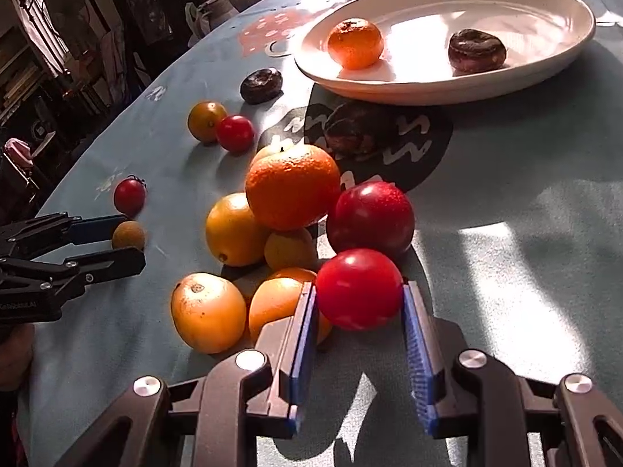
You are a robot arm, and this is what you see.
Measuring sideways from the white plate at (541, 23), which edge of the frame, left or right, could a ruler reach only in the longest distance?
left
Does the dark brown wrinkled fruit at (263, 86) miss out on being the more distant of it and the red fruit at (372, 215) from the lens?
no
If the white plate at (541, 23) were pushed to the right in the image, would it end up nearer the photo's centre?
no
